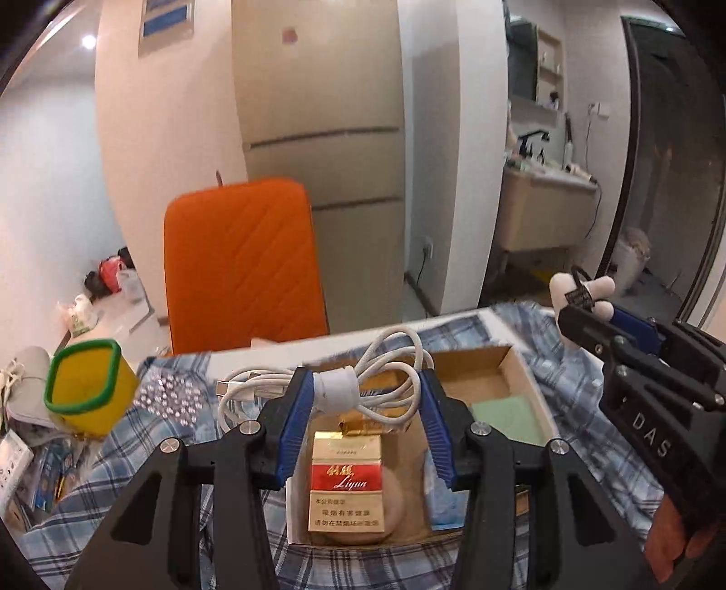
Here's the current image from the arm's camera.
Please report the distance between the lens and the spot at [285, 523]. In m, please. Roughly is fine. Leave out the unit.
0.19
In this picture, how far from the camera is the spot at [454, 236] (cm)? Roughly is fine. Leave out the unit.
115
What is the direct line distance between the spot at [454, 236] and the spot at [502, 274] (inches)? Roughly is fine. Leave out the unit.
34
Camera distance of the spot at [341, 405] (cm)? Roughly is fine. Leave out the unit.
14
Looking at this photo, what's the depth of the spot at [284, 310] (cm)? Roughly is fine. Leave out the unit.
52
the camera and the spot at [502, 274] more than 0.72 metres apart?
Yes
